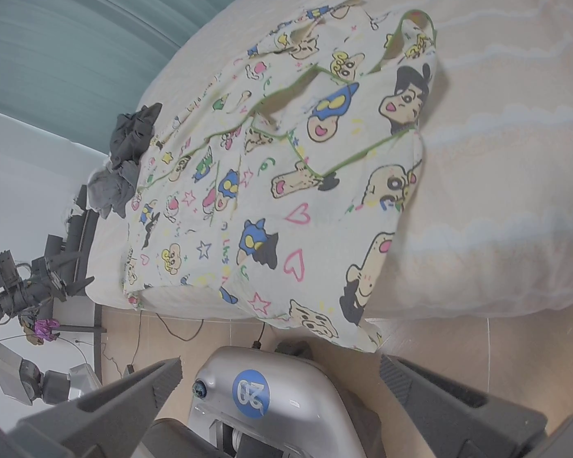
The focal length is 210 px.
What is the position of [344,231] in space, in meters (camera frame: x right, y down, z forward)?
(0.039, 0.001, 0.142)

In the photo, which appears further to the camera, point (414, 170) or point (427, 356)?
point (427, 356)

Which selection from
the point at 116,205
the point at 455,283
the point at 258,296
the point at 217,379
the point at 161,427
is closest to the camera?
the point at 455,283

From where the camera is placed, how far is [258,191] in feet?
0.664

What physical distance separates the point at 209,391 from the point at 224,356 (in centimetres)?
10.3

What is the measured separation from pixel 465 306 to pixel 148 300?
474 mm

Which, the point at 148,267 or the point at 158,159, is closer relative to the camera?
the point at 148,267

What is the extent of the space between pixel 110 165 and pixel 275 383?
964 millimetres

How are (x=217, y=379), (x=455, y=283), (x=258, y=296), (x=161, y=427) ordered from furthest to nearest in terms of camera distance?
1. (x=217, y=379)
2. (x=161, y=427)
3. (x=258, y=296)
4. (x=455, y=283)

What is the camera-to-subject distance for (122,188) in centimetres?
48.9

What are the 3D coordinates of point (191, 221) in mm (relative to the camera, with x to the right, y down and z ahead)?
(-125, -12, 265)

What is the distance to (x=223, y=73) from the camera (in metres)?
0.344

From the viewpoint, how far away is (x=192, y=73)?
56.0 cm

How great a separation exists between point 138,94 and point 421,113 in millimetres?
2350

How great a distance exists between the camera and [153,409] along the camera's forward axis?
5.3 centimetres

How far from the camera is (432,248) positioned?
0.122 metres

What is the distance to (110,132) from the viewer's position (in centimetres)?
179.6

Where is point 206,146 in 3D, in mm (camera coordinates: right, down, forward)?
(-119, -126, 300)

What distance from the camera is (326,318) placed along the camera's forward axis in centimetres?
14.1

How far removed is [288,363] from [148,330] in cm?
126.8

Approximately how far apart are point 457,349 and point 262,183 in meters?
0.567

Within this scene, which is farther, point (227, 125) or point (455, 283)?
point (227, 125)

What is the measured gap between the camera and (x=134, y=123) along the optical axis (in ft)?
1.998
